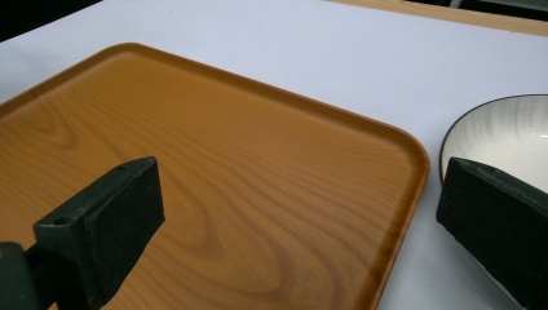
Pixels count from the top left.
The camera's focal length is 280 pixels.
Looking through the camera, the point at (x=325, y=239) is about 17.5cm away.
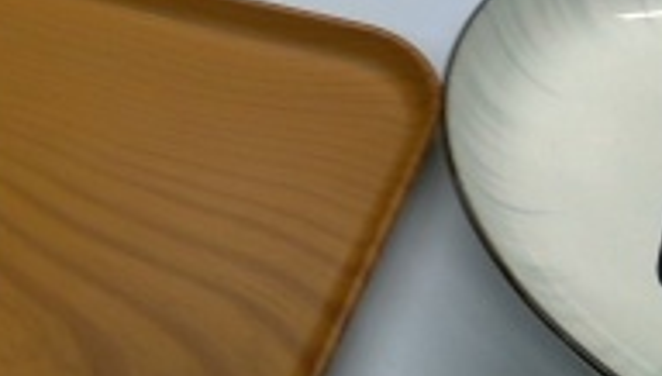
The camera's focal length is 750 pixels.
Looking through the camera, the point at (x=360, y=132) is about 23.0cm away.
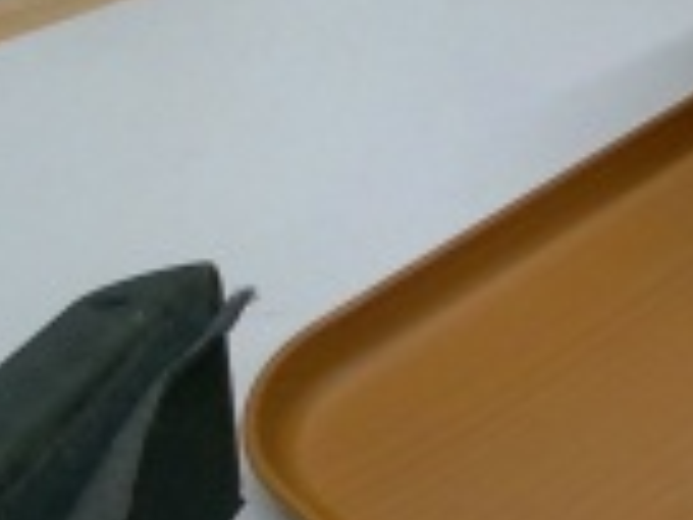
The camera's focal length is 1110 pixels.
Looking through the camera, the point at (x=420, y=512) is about 22.3cm away.
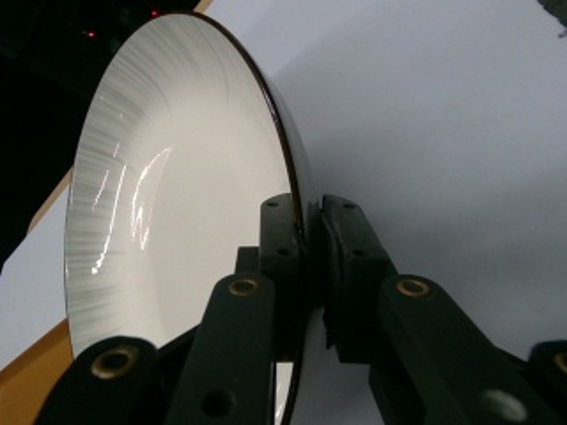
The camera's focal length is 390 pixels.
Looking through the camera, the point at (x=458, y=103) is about 13.9cm away.
